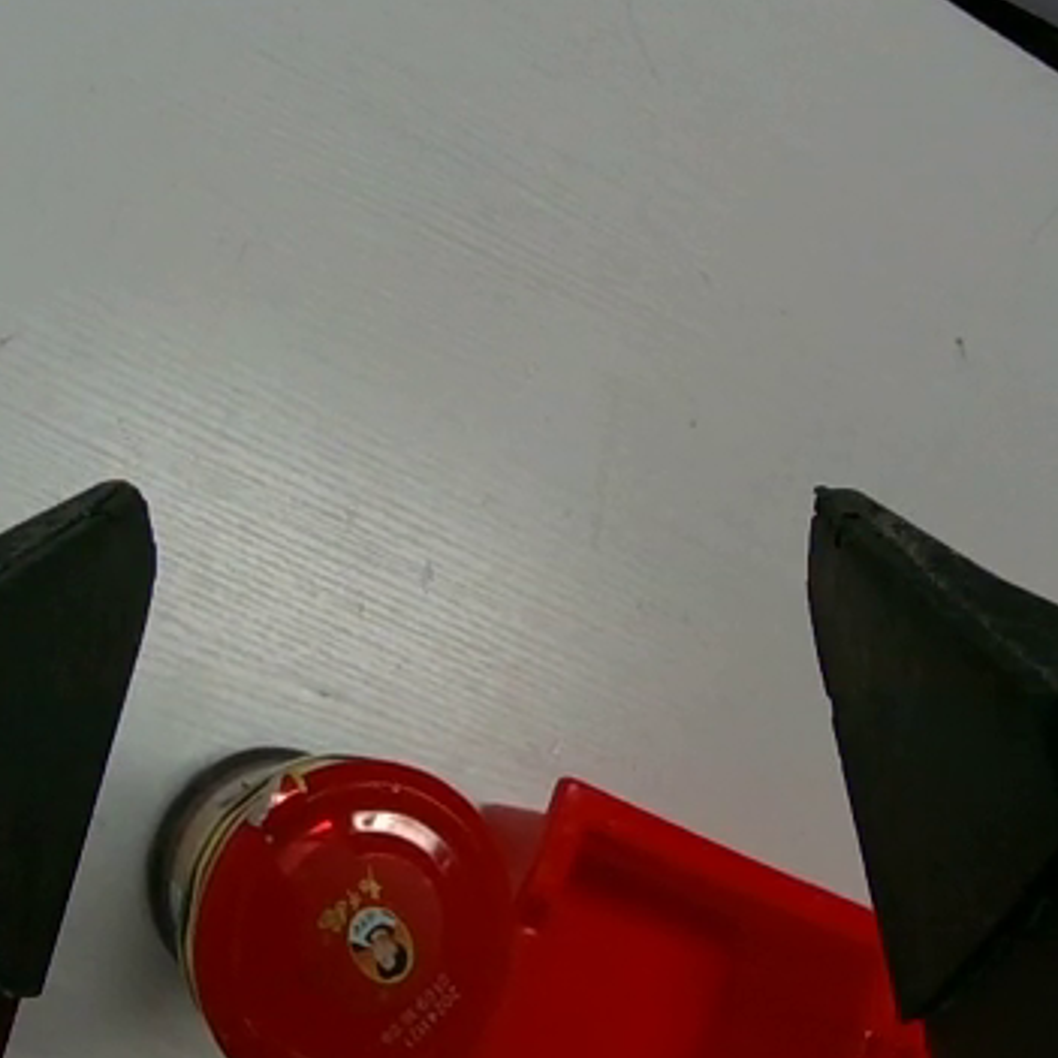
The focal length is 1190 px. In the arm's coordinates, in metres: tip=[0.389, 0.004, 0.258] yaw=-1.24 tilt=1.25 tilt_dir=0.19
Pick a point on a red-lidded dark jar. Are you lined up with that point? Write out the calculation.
Red-lidded dark jar: at (330, 911)
Going straight down, the gripper lands at: (189, 675)
Offset right in the image: about 0.012 m
Offset up in the image: about -0.056 m
Image right, in the arm's axes = (cos(yaw), sin(yaw)) = (cos(-1.24), sin(-1.24)) = (0.325, -0.946)
Image up, in the arm's axes = (-sin(yaw), cos(yaw)) = (0.946, 0.325)
Move = offset right * image right + offset up * image up = 0.012 * (0.325, -0.946) + (-0.056) * (0.946, 0.325) = (-0.049, -0.030) m
Goal = tip + move = (0.389, 0.004) + (-0.049, -0.030) = (0.340, -0.026) m
Length of the move = sqrt((-0.049)^2 + (-0.030)^2) = 0.057 m
Lined up (within 0.02 m)? 0.057 >= 0.02, so no
